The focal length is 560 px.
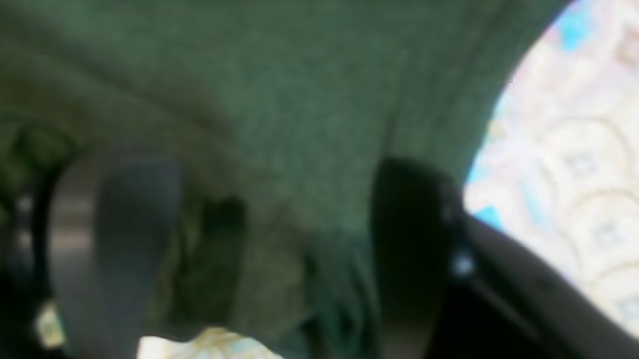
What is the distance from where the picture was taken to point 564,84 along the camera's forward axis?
0.696 feet

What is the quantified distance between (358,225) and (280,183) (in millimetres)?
32

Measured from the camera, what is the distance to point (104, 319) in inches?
3.24

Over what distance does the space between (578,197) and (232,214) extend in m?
0.125

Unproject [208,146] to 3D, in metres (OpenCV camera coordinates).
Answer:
(-0.040, -0.012, 0.199)

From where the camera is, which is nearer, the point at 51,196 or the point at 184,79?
the point at 51,196

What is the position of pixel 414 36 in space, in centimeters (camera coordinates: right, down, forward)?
(3.2, -4.9, 20.6)

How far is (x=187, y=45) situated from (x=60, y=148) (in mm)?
58

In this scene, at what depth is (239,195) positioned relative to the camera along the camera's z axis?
0.656 feet

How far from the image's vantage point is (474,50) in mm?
207

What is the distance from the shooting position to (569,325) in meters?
0.070

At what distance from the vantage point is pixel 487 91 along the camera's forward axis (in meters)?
0.208

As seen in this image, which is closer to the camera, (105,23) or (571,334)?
(571,334)

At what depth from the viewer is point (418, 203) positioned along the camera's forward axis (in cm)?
9.5

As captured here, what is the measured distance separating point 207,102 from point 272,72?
0.082ft

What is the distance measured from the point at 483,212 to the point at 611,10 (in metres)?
0.081

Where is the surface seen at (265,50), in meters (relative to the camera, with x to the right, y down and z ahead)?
(-0.020, -0.045, 0.201)

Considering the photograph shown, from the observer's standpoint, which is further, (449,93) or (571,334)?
(449,93)

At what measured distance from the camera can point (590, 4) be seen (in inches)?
8.32

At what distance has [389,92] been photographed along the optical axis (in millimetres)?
206

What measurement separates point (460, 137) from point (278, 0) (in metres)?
0.080
